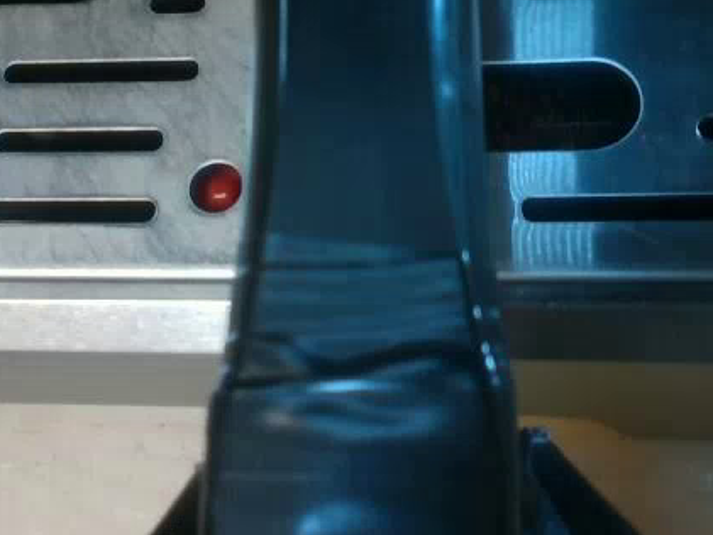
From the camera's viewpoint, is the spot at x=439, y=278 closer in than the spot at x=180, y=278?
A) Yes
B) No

A

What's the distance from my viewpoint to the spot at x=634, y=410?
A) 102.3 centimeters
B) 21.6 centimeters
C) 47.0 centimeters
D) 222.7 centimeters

B

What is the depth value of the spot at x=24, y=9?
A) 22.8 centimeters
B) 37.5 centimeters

A

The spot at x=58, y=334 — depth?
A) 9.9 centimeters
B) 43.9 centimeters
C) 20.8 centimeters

C

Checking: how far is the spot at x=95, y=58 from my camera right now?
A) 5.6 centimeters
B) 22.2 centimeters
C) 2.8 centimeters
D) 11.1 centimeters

B

